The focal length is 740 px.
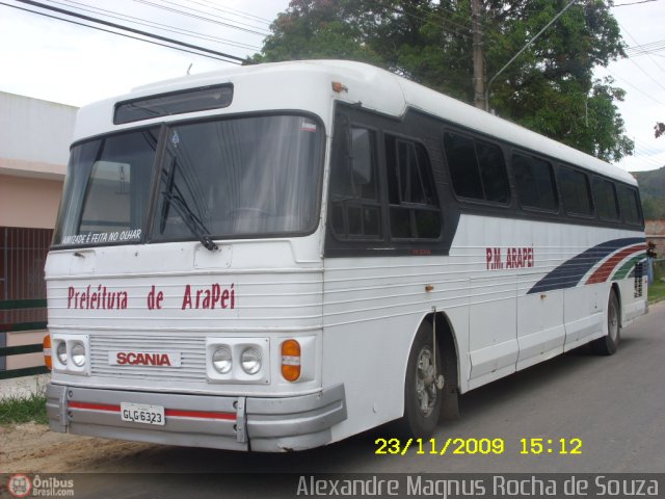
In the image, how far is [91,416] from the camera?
222 inches

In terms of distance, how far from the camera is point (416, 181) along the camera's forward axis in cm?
665

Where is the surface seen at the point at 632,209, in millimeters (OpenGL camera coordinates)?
(5636, 752, -13875)

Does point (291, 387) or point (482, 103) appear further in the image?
point (482, 103)

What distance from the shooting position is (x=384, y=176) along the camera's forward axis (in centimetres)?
614

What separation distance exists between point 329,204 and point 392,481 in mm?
2195

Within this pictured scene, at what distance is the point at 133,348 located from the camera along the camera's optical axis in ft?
18.3

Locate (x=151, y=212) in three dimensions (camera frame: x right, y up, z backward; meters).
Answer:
(-1.39, 0.28, -5.68)

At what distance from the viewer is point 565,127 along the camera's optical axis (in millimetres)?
19625

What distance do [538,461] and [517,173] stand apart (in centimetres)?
382

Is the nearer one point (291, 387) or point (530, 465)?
point (291, 387)

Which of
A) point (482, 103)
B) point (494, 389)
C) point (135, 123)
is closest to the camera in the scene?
point (135, 123)

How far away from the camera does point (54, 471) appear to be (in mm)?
6309

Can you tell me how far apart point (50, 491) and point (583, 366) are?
8.13 metres

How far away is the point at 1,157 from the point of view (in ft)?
41.3

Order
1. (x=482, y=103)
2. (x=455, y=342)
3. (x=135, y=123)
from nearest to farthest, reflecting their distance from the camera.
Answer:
(x=135, y=123) → (x=455, y=342) → (x=482, y=103)

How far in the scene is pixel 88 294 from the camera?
5859mm

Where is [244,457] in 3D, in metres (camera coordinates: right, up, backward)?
(-0.78, -1.85, -6.57)

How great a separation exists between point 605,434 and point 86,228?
5099 mm

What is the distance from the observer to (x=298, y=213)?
5.21 meters

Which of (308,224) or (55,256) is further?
(55,256)

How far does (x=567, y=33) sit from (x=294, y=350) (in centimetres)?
1675

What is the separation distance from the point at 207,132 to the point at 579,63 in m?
16.8
